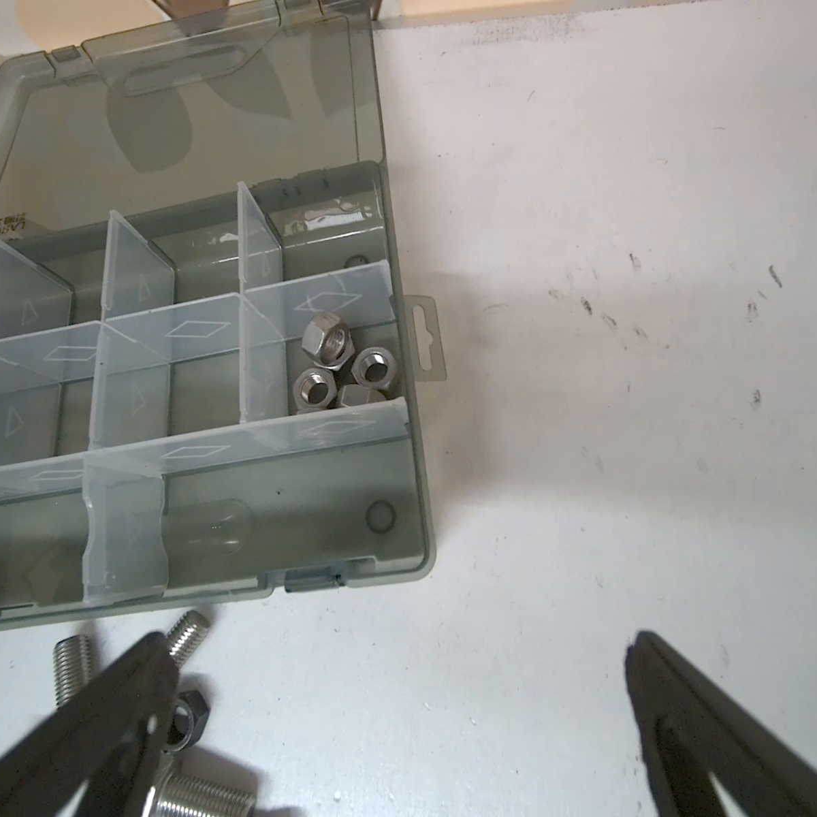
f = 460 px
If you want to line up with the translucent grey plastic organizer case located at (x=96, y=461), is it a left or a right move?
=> left
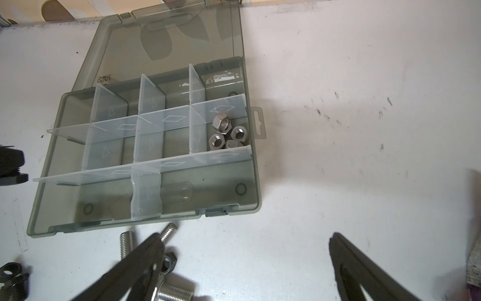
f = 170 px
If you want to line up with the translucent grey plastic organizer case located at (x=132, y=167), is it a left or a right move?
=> left
